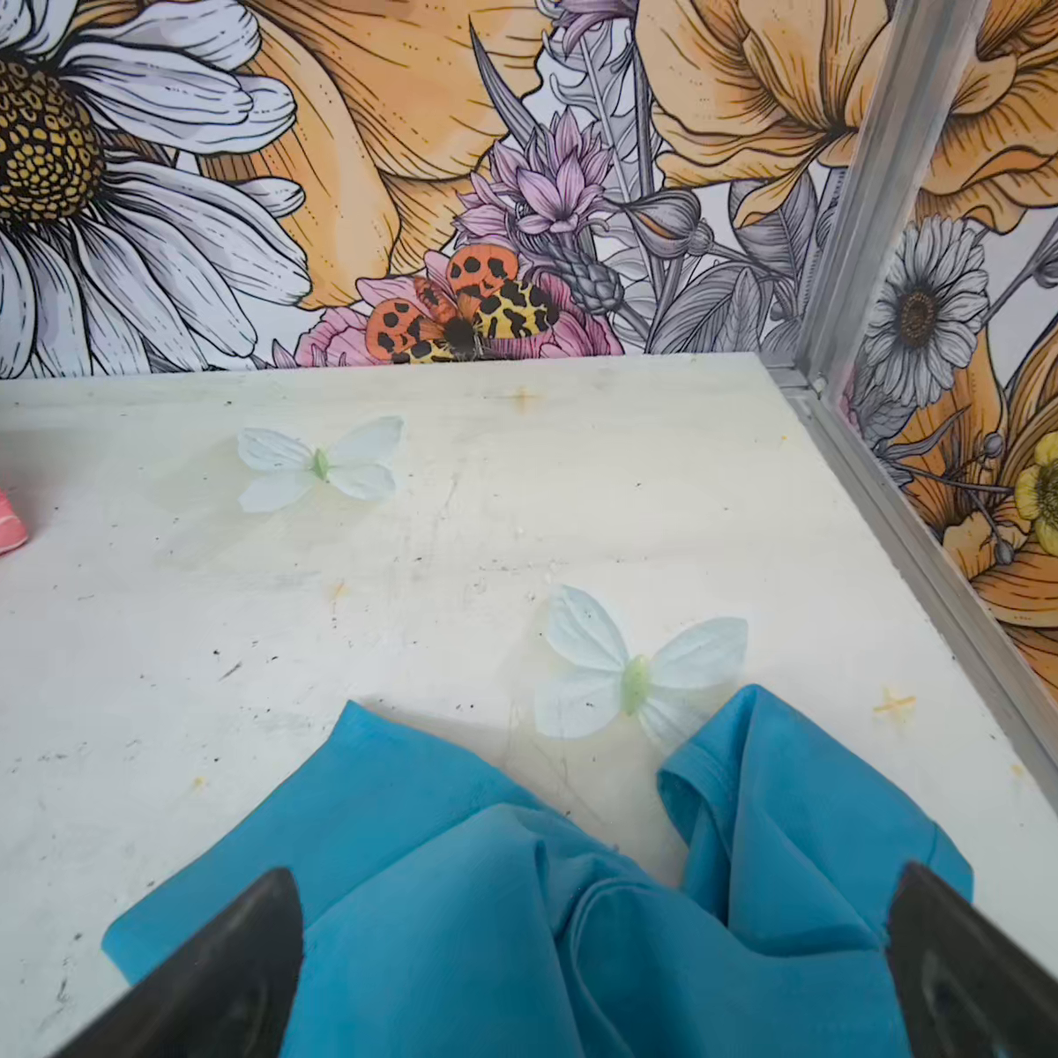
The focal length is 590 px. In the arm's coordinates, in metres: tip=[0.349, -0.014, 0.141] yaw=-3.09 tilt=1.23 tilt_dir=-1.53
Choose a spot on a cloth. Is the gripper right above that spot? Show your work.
Cloth: pixel (495, 897)
Spot straight below the gripper: (576, 994)
Error right in the image ≈ -0.020 m
Error up in the image ≈ 0.015 m
Image right, in the arm's axes = (cos(yaw), sin(yaw)) = (cos(-3.09), sin(-3.09)) = (-0.999, -0.052)
Image up, in the arm's axes = (-sin(yaw), cos(yaw)) = (0.052, -0.999)
Move = error right × image right + error up × image up = -0.020 × (-0.999, -0.052) + 0.015 × (0.052, -0.999) = (0.021, -0.014) m
Target = tip + move = (0.349, -0.014) + (0.021, -0.014) = (0.370, -0.028) m
Length of the move = √(0.021² + (-0.014)²) = 0.025 m
Lined up (within 0.02 m)? 0.025 ≥ 0.02, so no
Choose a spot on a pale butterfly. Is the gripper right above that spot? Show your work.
Pale butterfly: pixel (637, 672)
Spot straight below the gripper: (576, 994)
Error right in the image ≈ 0.029 m
Error up in the image ≈ 0.132 m
Image right, in the arm's axes = (cos(yaw), sin(yaw)) = (cos(-3.09), sin(-3.09)) = (-0.999, -0.052)
Image up, in the arm's axes = (-sin(yaw), cos(yaw)) = (0.052, -0.999)
Move = error right × image right + error up × image up = 0.029 × (-0.999, -0.052) + 0.132 × (0.052, -0.999) = (-0.022, -0.133) m
Target = tip + move = (0.349, -0.014) + (-0.022, -0.133) = (0.327, -0.147) m
Length of the move = √((-0.022)² + (-0.133)²) = 0.135 m
Lined up (within 0.02 m)? 0.135 ≥ 0.02, so no
